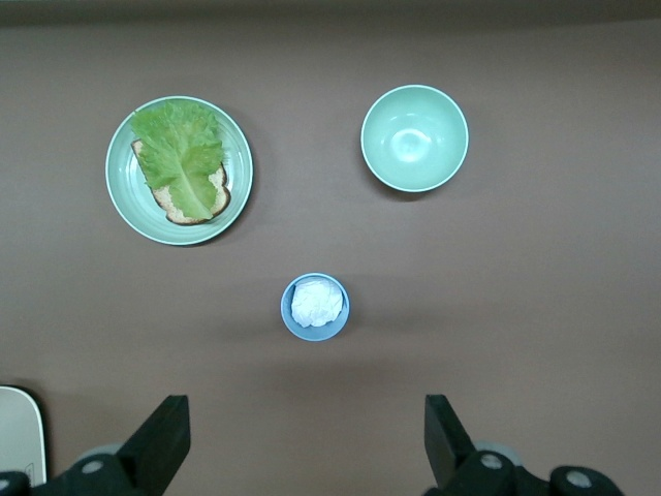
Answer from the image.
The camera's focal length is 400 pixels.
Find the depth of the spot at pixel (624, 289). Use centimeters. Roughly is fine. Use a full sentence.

Measured from the camera, the spot at pixel (624, 289) is 56 centimeters away.

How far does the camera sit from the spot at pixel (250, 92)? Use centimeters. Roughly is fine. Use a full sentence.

From where the picture was taken, the spot at pixel (250, 92) is about 55 centimeters away.

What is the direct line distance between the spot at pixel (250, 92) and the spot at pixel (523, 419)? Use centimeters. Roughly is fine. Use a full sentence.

Going straight from the spot at pixel (250, 92) to the spot at pixel (523, 419) covers 60 centimeters.

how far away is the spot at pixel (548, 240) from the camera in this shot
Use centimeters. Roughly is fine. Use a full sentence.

The distance from the camera to the spot at pixel (548, 240) comes out to 56 centimeters.

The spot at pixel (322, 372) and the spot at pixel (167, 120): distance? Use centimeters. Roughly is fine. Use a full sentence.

The Euclidean distance from the spot at pixel (322, 372) to the spot at pixel (167, 120) measures 40 centimeters.

